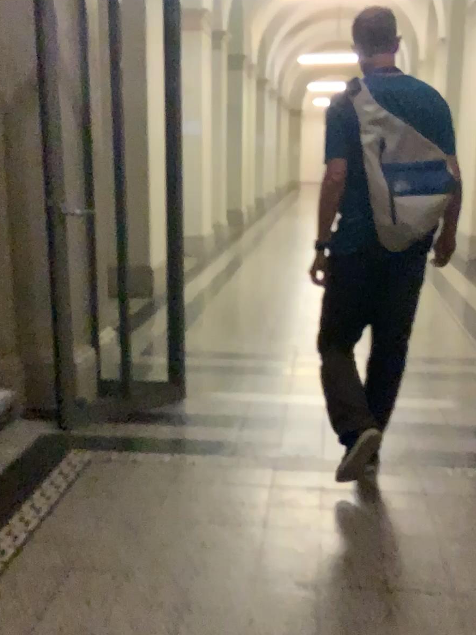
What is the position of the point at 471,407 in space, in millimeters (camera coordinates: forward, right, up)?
(4420, 1187, -459)

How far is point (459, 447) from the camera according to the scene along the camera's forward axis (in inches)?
152

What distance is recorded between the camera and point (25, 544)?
2843 mm

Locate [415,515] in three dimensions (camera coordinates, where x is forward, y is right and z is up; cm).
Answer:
(312, 65, -72)

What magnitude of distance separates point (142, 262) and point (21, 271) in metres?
0.67

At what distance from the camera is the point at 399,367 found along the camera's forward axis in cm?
365

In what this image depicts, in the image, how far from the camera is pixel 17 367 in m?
4.38

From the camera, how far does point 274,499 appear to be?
324 centimetres

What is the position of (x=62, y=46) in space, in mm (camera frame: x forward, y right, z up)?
(4281, -858, 1316)

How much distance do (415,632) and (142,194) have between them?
2930mm

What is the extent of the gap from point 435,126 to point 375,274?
58 centimetres

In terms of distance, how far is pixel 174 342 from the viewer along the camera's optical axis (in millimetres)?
4723

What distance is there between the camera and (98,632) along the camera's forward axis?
7.55 ft

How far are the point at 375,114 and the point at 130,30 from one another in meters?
1.78

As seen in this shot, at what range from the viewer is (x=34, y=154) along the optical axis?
14.1ft

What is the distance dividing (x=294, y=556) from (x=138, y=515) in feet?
2.04

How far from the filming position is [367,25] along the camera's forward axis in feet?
10.7
